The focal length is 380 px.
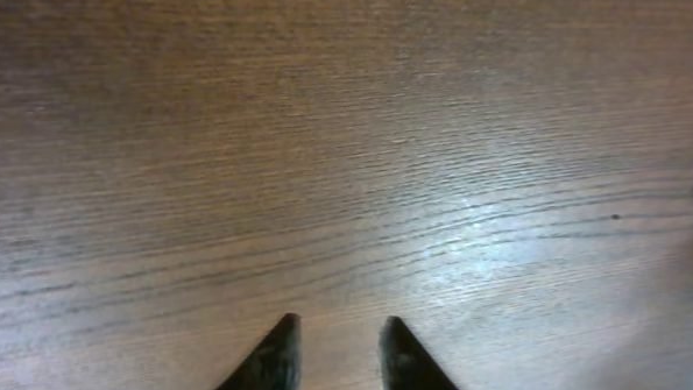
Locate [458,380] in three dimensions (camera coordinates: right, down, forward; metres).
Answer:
(0.065, 0.107, 0.215)

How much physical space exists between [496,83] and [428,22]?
0.037 metres

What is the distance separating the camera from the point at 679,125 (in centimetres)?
17.8

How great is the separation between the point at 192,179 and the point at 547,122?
0.468ft

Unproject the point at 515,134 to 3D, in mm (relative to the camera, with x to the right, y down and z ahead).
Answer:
(70, -25, 156)

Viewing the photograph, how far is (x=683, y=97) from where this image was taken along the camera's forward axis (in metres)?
0.171

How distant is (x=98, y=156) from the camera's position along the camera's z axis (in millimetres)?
120

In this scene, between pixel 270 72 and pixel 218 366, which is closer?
pixel 270 72

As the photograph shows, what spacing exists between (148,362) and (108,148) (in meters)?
0.093

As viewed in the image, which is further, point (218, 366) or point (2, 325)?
point (218, 366)

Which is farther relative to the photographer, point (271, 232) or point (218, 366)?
point (218, 366)

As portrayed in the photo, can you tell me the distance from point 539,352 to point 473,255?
100 millimetres

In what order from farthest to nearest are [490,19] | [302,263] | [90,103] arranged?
1. [302,263]
2. [490,19]
3. [90,103]

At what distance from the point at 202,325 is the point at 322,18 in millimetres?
126

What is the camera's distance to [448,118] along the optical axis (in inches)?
5.72

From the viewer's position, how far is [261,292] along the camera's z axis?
6.15 inches

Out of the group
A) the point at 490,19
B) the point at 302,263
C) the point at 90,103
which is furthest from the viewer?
the point at 302,263

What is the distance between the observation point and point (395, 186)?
152 millimetres

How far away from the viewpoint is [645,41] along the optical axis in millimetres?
154

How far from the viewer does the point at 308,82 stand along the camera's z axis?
0.417 ft

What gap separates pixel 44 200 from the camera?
12.1 centimetres

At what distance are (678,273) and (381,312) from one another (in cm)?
19.5

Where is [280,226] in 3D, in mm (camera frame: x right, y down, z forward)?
(-26, 12, 146)
